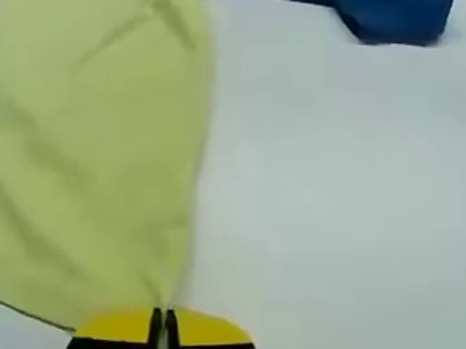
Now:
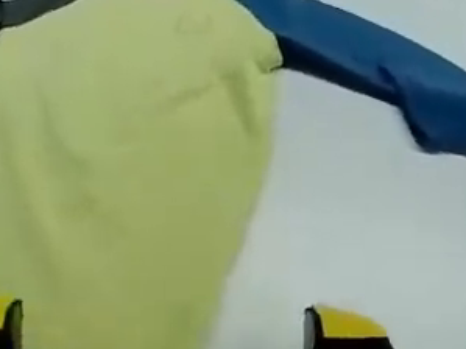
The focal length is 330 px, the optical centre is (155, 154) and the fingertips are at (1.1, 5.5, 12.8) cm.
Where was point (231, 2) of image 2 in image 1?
out of view
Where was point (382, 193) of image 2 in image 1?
[332, 91]
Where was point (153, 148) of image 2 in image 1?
[96, 90]
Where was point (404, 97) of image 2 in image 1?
out of view
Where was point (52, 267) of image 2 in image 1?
[22, 227]
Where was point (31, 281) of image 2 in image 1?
[9, 241]
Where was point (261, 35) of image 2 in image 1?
out of view
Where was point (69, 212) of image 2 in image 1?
[29, 172]
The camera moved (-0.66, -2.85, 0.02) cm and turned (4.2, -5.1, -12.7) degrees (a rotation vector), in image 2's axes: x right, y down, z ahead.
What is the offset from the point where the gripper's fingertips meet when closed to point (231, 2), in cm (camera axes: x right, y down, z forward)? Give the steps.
Match in image 1: out of view, so can't triangulate
Depth by eye ≈ 29.2 cm
Right of the camera ≈ 7.4 cm
Down from the camera ≈ -14.9 cm
From the fingertips = (right, down, depth) - fingertips = (7.4, -14.9, 29.2) - (1.1, 5.5, 12.8) = (6.3, -20.4, 16.4) cm
Would the fingertips close on that exact spot? no
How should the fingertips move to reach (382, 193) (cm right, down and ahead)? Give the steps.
Match in image 1: (332, 91)
Lens distortion: too large to triangulate
Depth by eye ≈ 15.8 cm
Right of the camera ≈ 13.2 cm
Down from the camera ≈ 2.3 cm
From the fingertips = (right, down, depth) - fingertips = (13.2, 2.3, 15.8) - (1.1, 5.5, 12.8) = (12.1, -3.2, 3.0) cm
Would the fingertips close on that exact spot? no
